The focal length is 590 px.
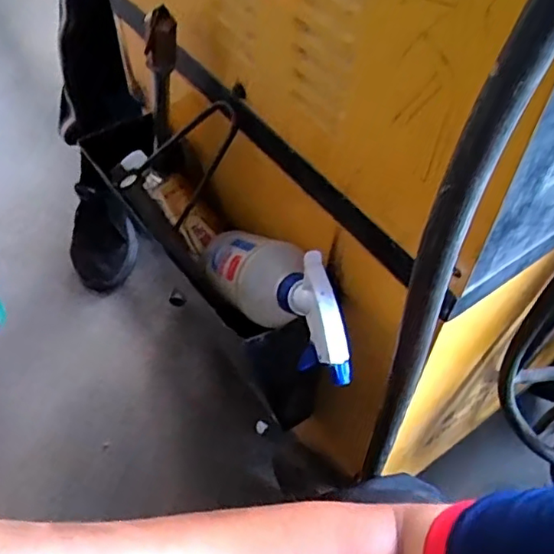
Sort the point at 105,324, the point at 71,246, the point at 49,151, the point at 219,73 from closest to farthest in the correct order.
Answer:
the point at 219,73, the point at 105,324, the point at 71,246, the point at 49,151

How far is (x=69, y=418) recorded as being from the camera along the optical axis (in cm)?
92.3

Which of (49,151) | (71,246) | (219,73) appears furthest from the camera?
(49,151)

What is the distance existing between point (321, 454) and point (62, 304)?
577mm

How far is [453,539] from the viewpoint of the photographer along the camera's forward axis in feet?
0.909

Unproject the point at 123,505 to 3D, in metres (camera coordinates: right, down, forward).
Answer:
(-0.234, 0.349, 0.888)

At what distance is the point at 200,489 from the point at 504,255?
2.240ft

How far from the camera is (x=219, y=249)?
536 millimetres

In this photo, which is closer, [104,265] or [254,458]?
[254,458]

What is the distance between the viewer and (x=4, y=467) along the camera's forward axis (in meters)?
0.884

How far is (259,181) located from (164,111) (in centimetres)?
12.7

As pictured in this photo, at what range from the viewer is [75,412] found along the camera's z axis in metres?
0.928

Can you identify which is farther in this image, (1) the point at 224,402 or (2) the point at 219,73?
(1) the point at 224,402

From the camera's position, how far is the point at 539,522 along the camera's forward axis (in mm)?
253

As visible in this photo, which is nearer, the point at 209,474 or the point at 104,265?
the point at 209,474

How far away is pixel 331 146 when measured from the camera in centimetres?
40.2

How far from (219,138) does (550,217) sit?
32.8cm

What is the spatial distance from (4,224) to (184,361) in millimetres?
457

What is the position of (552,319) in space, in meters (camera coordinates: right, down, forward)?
(0.252, 0.039, 0.530)

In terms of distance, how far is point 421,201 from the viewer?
0.355m

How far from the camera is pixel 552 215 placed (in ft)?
1.213

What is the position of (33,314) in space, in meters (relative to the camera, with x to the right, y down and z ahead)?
(-0.425, 0.067, 1.033)

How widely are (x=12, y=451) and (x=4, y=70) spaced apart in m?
1.050
